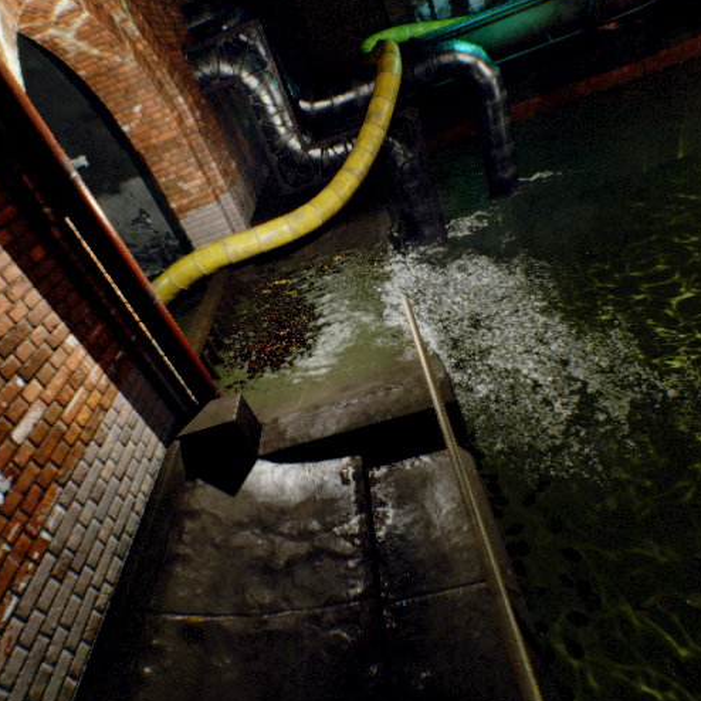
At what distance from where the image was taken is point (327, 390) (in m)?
4.68

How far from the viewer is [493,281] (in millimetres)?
14443

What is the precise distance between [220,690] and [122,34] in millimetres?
6378

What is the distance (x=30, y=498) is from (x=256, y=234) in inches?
195

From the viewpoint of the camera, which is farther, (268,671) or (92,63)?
(92,63)

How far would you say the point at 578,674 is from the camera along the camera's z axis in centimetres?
618

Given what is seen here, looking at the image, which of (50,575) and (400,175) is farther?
(400,175)

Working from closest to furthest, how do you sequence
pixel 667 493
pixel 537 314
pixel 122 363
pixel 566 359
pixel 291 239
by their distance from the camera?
pixel 122 363 < pixel 291 239 < pixel 667 493 < pixel 566 359 < pixel 537 314

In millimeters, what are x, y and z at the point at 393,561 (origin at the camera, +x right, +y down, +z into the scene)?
(289, 1397, 3145)

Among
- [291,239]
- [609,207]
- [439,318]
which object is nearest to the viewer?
[291,239]

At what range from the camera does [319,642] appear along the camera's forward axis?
9.14ft

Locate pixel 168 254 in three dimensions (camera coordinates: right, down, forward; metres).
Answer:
(-3.19, -1.70, 7.82)

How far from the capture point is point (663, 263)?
1260 cm

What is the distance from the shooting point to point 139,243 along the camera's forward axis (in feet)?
25.2

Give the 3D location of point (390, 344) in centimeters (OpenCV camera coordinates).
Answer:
(45, -9, 513)

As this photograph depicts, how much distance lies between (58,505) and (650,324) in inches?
498

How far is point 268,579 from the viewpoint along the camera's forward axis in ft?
10.3

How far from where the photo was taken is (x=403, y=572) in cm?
307

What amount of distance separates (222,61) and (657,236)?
13200 mm

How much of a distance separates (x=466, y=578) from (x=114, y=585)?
7.04ft

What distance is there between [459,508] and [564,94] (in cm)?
1469

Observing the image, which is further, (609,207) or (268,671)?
(609,207)

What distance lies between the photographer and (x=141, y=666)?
267 cm
